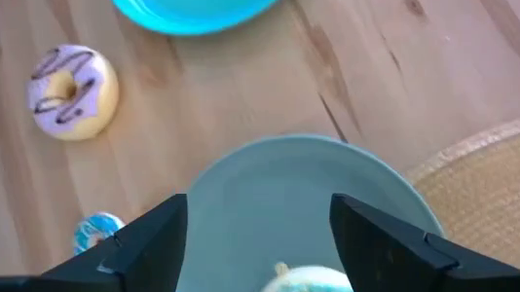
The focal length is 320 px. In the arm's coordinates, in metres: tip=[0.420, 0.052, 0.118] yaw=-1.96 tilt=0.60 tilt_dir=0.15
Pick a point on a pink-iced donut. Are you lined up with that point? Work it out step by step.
Pink-iced donut: at (74, 82)
Where the gripper would land, going straight down: (308, 207)
Gap right in the image ~ -0.180 m
Gap up in the image ~ 0.100 m
Image right, in the arm's axes = (cos(yaw), sin(yaw)) = (cos(-1.96), sin(-1.96)) = (-0.379, -0.925)
Image up, in the arm's axes = (-sin(yaw), cos(yaw)) = (0.925, -0.379)
Move = gap right * image right + gap up * image up = -0.180 * (-0.379, -0.925) + 0.100 * (0.925, -0.379) = (0.161, 0.129) m
New position = tip + move = (0.420, 0.052) + (0.161, 0.129) = (0.581, 0.181) m
Distance to move = sqrt(0.161**2 + 0.129**2) = 0.206 m
Lined up (within 0.02 m)? 0.206 >= 0.02, so no
